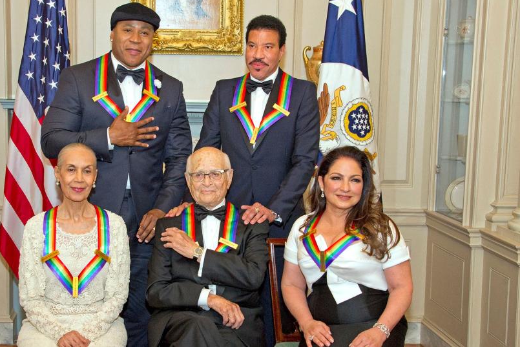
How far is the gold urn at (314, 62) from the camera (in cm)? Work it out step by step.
Edge pixels: (321, 40), (317, 84)
Physical size ≈ 29.6 cm
Apparent size = √((321 - 317)² + (84 - 40)²) = 44 px
Focal length ≈ 650 px
Distance from the camera = focal length × physical size / apparent size = 650 × 29.6 / 44 = 437.3 cm
